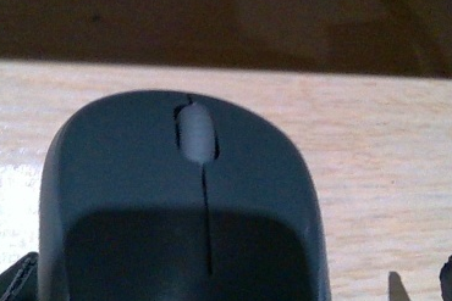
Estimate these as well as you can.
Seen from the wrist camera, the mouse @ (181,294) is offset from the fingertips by 1.1 centimetres to the left.
